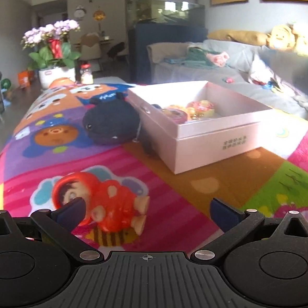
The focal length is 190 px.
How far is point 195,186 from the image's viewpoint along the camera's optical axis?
0.23 metres

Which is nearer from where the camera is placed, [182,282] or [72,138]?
[182,282]

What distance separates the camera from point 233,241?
0.07m

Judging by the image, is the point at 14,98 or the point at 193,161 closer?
the point at 193,161

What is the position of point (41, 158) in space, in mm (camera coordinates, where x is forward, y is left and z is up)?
(258, 168, -7)

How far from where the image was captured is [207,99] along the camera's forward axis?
1.417 ft

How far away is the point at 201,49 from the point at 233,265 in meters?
2.02

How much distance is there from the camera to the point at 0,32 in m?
1.99

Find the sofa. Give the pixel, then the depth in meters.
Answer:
(237, 65), 1.570 meters

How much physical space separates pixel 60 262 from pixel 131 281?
0.083 feet

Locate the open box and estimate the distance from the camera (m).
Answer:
(201, 133), 0.238 m

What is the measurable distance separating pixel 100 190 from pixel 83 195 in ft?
0.06

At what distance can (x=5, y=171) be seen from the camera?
0.753 ft

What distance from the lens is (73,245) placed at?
0.07 meters

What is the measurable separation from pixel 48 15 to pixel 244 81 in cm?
567.5

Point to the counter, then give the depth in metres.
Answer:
(172, 178), 0.241 metres

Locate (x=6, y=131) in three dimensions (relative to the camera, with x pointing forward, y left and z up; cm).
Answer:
(154.8, 148.0, 22.3)

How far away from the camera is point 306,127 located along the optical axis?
0.35 meters

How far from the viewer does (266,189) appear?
21.7 cm

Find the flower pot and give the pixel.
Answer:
[55, 76]

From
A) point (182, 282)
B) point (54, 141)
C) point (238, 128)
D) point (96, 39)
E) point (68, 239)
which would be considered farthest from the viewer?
point (96, 39)
